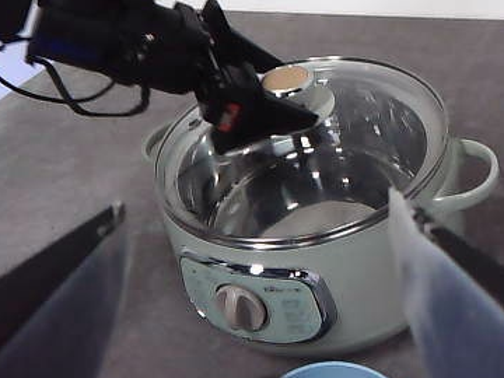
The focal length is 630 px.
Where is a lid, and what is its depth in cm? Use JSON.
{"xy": [307, 186], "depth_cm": 61.2}
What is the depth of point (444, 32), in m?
0.88
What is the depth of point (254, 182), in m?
0.60
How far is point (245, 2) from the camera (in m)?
1.08
